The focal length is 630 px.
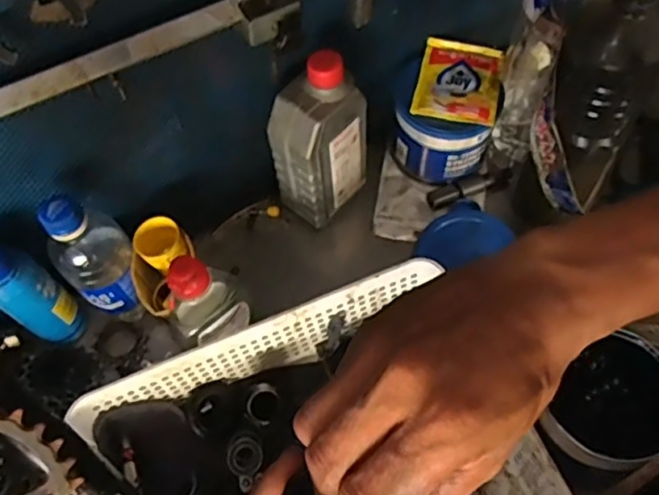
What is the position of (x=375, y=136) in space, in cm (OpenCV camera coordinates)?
(5.0, -12.0, 68.5)

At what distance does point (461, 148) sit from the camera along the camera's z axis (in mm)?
603

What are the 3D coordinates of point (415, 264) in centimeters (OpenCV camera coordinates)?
(7.3, 1.4, 53.5)

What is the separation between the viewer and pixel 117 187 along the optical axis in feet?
1.808

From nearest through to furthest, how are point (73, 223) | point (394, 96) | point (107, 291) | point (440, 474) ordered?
point (440, 474)
point (73, 223)
point (107, 291)
point (394, 96)

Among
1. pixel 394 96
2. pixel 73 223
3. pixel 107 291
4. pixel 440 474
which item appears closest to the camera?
pixel 440 474

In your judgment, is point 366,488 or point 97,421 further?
point 97,421

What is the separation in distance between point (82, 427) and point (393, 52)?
43.7cm

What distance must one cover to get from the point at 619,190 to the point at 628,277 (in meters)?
0.407

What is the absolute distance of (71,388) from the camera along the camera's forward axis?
0.567 metres

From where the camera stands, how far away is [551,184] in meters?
0.539

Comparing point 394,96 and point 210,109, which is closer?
point 210,109

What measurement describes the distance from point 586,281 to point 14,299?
0.439m

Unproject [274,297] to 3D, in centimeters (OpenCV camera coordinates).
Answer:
(-5.7, 5.2, 66.1)

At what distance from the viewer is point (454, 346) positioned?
0.837 feet

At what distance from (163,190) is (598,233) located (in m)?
0.396

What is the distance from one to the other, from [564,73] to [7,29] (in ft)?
1.281

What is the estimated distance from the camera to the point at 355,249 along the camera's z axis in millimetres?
680

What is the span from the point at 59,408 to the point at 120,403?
0.069 metres

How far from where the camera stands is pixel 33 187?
512 millimetres

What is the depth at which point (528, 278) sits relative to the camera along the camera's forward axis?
284mm

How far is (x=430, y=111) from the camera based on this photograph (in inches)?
23.58

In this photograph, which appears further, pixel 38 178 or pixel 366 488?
pixel 38 178
